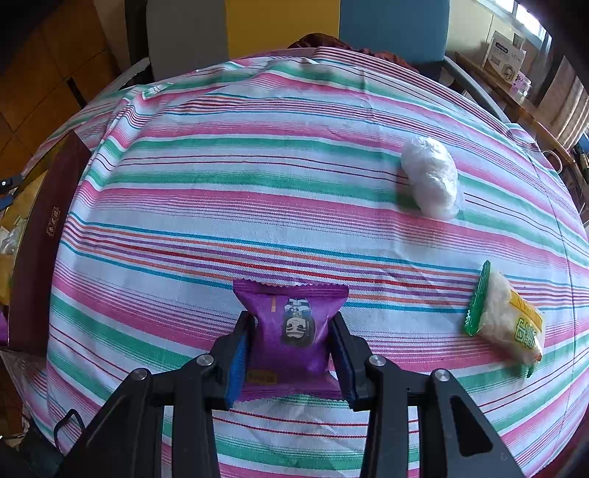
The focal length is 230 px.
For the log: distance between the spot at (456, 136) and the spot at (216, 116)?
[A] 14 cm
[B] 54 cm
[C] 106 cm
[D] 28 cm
D
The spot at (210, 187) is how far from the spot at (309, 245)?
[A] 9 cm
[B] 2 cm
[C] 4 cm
A
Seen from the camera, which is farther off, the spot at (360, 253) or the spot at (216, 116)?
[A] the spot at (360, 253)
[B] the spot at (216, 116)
B
